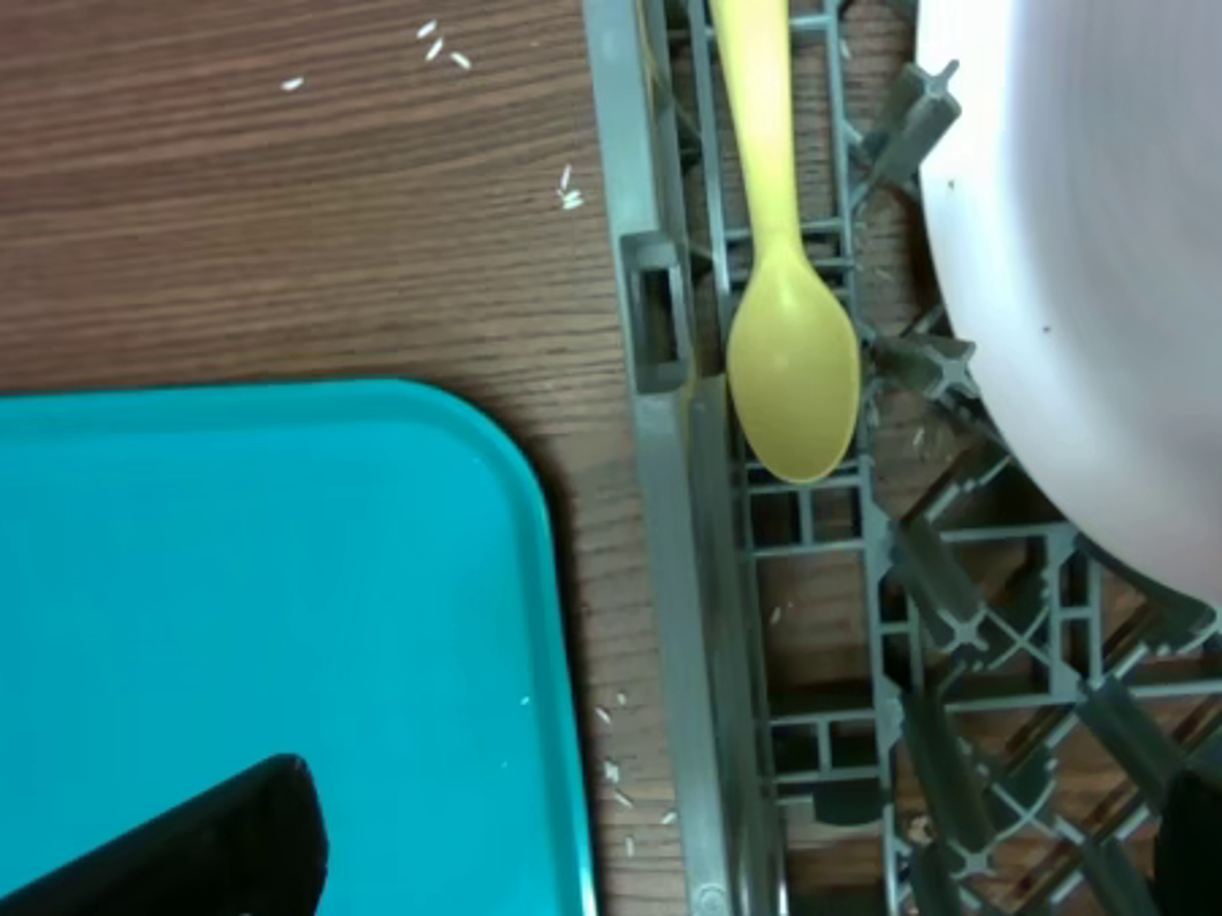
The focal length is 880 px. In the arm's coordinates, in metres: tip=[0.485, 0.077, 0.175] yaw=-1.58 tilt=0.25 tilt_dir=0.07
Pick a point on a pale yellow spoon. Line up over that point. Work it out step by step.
Pale yellow spoon: pixel (787, 299)
Where the gripper would land: (751, 509)
Offset right in the image ≈ 0.008 m
Offset up in the image ≈ 0.057 m
Image right, in the arm's axes = (cos(yaw), sin(yaw)) = (cos(-1.58), sin(-1.58)) = (-0.009, -1.000)
Image up, in the arm's axes = (-sin(yaw), cos(yaw)) = (1.000, -0.009)
Move = offset right · image right + offset up · image up = 0.008 · (-0.009, -1.000) + 0.057 · (1.000, -0.009) = (0.057, -0.009) m
Target = tip + move = (0.485, 0.077) + (0.057, -0.009) = (0.542, 0.068) m
Length of the move = √(0.057² + (-0.009)²) = 0.058 m
Lined up already (within 0.02 m)? 0.058 ≥ 0.02, so no
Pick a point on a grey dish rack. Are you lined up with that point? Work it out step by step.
Grey dish rack: pixel (965, 676)
Where the gripper would land: (751, 509)
Offset right in the image ≈ 0.065 m
Offset up in the image ≈ -0.053 m
Image right, in the arm's axes = (cos(yaw), sin(yaw)) = (cos(-1.58), sin(-1.58)) = (-0.009, -1.000)
Image up, in the arm's axes = (-sin(yaw), cos(yaw)) = (1.000, -0.009)
Move = offset right · image right + offset up · image up = 0.065 · (-0.009, -1.000) + (-0.053) · (1.000, -0.009) = (-0.054, -0.065) m
Target = tip + move = (0.485, 0.077) + (-0.054, -0.065) = (0.431, 0.012) m
Length of the move = √((-0.054)² + (-0.065)²) = 0.085 m
Lined up (within 0.02 m)? 0.085 ≥ 0.02, so no
